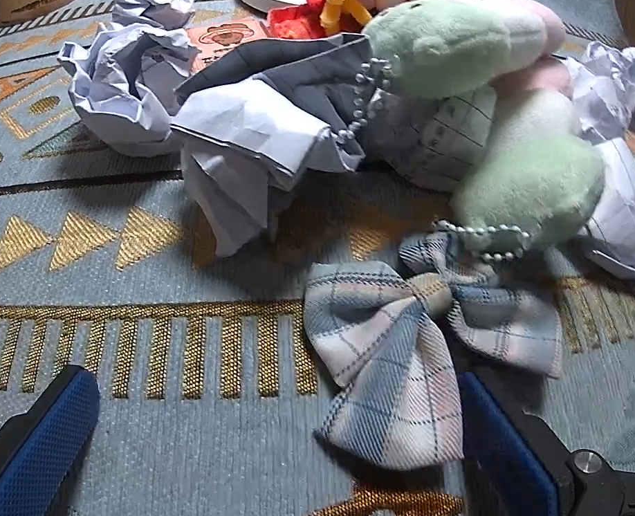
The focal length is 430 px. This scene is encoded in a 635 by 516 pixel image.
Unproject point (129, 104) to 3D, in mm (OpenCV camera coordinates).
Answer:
(-63, -52, 127)

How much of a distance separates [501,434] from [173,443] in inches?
3.24

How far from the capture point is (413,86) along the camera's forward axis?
116mm

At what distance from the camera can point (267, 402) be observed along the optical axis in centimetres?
11.1

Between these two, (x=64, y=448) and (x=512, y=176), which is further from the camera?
(x=512, y=176)

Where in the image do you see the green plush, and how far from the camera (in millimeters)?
(528,194), 117 millimeters

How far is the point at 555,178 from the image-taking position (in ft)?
0.37

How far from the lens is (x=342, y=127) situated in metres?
0.12

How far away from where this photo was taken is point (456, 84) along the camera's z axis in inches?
4.47

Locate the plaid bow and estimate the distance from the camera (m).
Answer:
(417,346), 0.103 m

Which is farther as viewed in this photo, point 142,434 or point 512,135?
point 512,135

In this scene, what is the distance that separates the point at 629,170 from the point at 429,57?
100 millimetres

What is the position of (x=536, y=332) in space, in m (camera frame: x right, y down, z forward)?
(0.063, 0.021, 0.109)

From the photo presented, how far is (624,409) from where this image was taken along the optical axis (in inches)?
4.50

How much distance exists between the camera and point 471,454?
0.10 m

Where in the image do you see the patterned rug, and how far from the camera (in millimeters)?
(16, 312), 116 millimeters

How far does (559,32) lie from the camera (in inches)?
5.57

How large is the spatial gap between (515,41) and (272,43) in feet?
0.27

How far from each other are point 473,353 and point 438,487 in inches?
1.59
